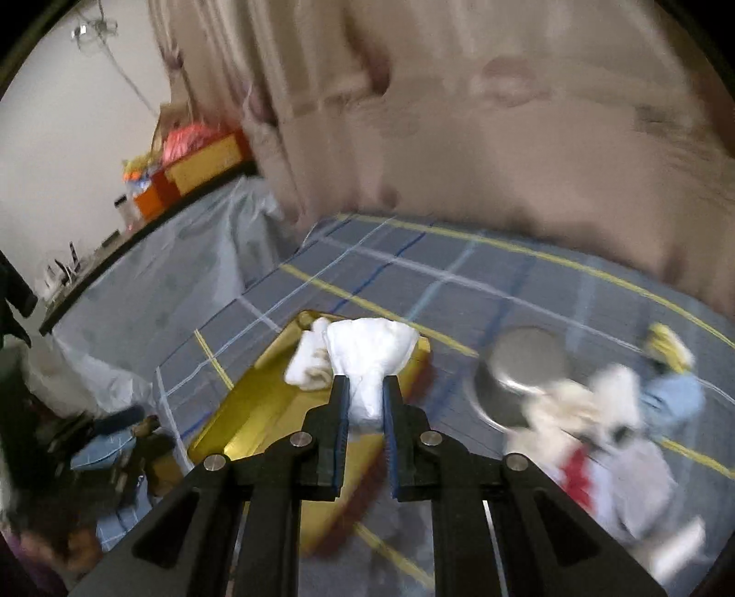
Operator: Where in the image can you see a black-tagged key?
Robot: not in view
Operator: Looking at this photo, what's the depth of the tray at (257, 413) (mm)? Number only.
Robot: 301
Operator: At what distance from the camera does point (533, 102) appear (mm)? Number only.
Robot: 246
